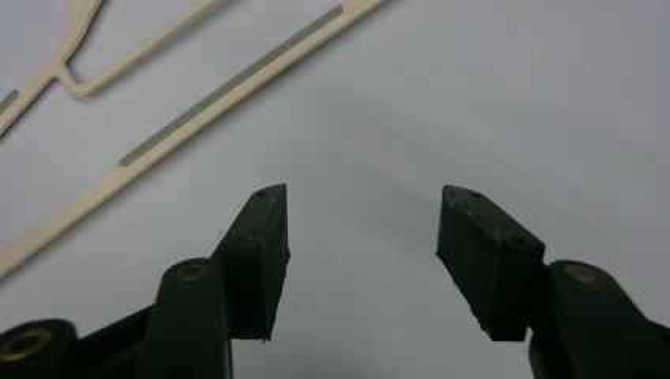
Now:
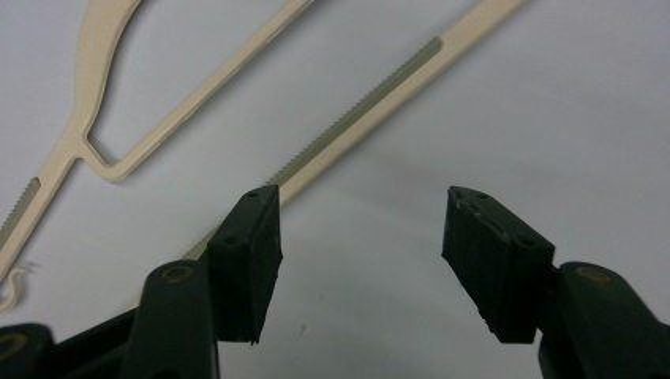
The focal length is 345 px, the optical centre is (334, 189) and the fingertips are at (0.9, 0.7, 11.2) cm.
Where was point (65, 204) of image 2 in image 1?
[35, 114]
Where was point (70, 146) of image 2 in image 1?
[50, 67]
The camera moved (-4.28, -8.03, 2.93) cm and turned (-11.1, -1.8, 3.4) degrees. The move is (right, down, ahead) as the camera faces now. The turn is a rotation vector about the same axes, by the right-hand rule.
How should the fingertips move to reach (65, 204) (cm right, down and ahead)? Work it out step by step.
In image 1: (35, 114)
Lens distortion: small
Without the rotation = (35, 114) rotated by (11.1, 1.8, -3.4) degrees = (31, 62)
Shift in y = 62 - 204 = -142 px
Pixels from centre = 62 - 189 = -127 px
Depth = (focal length · move down - pixels from centre · move ahead) / shift = (345 · (-8.03) - (-127) · 2.93) / (-142) = (-2770.35 - (-372.11)) / (-142) = -2398.24 / (-142) = 16.9 cm
Right of the camera = (x - centre x) · depth / focal length = (65 - 334) · 16.9 / 345 = -13.2 cm
Down from the camera = (y - centre y) · depth / focal length = (204 - 189) · 16.9 / 345 = 0.7 cm
From the fingertips = (right, down, depth) - fingertips = (-13.2, 0.7, 16.9) - (0.9, 0.7, 11.2) = (-14.1, 0.0, 5.7) cm
Would closing now pinch that exact spot? no
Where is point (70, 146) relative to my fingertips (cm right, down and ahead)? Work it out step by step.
In image 1: (50, 67)
Lens distortion: small
Without the rotation = (50, 67) rotated by (11.1, 1.8, -3.4) degrees = (35, 8)
Shift in y = 8 - 146 = -138 px
Pixels from centre = 8 - 189 = -181 px
Depth = (focal length · move down - pixels from centre · move ahead) / shift = (345 · (-8.03) - (-181) · 2.93) / (-138) = (-2770.35 - (-530.33)) / (-138) = -2240.02 / (-138) = 16.2 cm
Right of the camera ≈ -12.6 cm
Down from the camera ≈ -2.0 cm
From the fingertips = (right, down, depth) - fingertips = (-12.6, -2.0, 16.2) - (0.9, 0.7, 11.2) = (-13.5, -2.7, 5.0) cm
Would closing now pinch that exact spot? no
